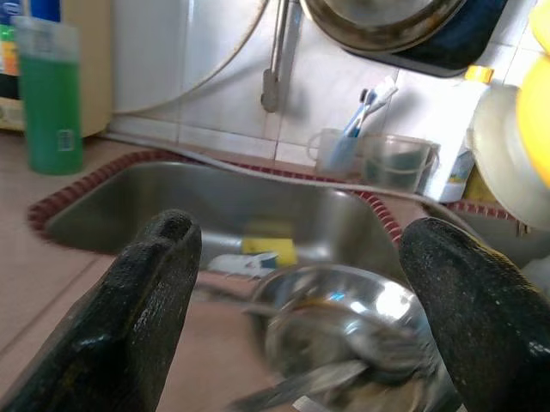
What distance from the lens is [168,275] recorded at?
7.5 centimetres

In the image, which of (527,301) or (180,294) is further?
(180,294)

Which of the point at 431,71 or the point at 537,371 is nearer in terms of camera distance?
the point at 537,371

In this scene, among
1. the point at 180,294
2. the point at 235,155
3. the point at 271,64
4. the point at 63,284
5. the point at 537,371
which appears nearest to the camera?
the point at 537,371

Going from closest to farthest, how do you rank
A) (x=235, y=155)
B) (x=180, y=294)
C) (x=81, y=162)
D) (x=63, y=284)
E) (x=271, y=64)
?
(x=180, y=294), (x=63, y=284), (x=81, y=162), (x=271, y=64), (x=235, y=155)

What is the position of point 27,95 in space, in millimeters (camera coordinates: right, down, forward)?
(-285, -122, 396)

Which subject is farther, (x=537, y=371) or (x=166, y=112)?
(x=166, y=112)

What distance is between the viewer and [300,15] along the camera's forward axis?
591 mm

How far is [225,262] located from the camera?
502mm

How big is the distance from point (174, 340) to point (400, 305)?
22.4 cm

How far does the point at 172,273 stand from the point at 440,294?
0.062 meters

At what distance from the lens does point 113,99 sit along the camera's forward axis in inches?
25.26

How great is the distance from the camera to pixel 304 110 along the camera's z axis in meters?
0.651

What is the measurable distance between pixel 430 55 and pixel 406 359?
1.700ft

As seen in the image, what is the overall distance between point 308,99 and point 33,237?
0.487 m

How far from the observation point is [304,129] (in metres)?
0.664

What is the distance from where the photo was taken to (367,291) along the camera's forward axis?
27.9cm

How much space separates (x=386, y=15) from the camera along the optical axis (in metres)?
0.520

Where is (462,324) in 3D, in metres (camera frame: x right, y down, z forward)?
(0.039, 0.026, 0.073)

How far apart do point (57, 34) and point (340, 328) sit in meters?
0.421

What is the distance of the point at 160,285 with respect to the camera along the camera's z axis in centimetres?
6.9

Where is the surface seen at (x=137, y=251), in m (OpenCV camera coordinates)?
(-0.029, 0.010, 0.072)

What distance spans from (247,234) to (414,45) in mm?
426
